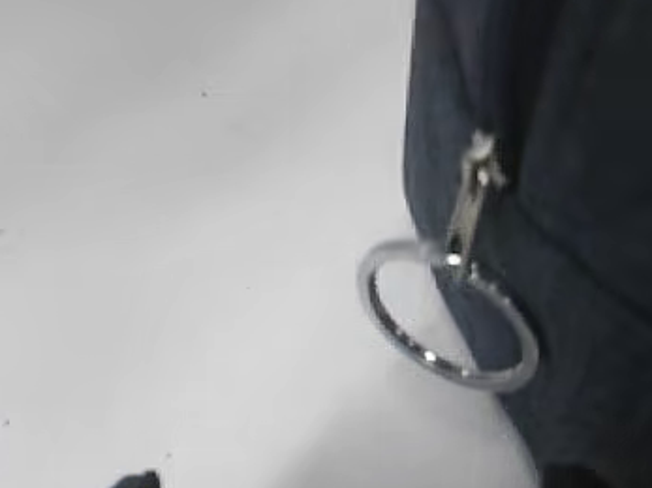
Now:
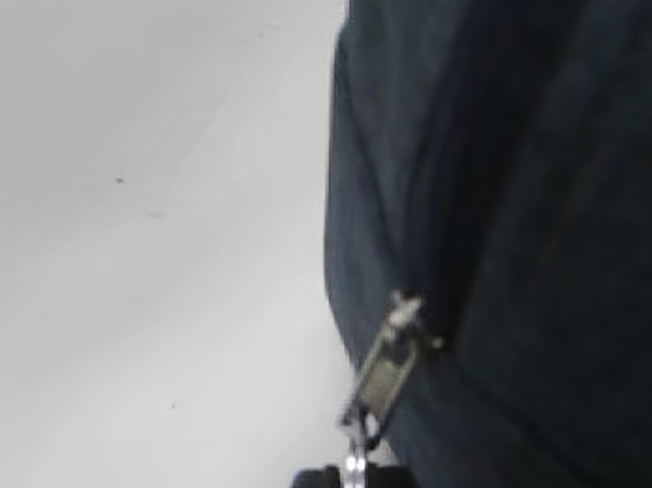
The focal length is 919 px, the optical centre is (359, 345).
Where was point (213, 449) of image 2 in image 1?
[298, 332]
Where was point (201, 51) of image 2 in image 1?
out of view
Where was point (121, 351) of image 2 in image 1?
[219, 244]
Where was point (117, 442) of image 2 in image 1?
[213, 322]
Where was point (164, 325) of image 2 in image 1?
[258, 222]
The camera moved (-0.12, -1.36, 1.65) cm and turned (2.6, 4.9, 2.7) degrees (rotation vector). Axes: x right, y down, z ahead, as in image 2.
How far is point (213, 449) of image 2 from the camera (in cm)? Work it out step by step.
Match in image 1: (298, 332)
Lens distortion: small
Corrected for the turn = (298, 332) rotated by (-2.6, -4.9, -2.7) degrees = (219, 379)
Disparity in y = 379 - 449 = -70 px
Pixels from centre = 379 - 345 = 34 px
Depth = (focal length * move down - pixels from centre * move ahead) / disparity = (919 * (-1.36) - 34 * 1.65) / (-70) = (-1249.84 - 56.1) / (-70) = -1305.94 / (-70) = 18.7 cm
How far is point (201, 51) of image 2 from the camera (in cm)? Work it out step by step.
Match in image 1: out of view, so can't triangulate
Estimated depth ~ 25.6 cm
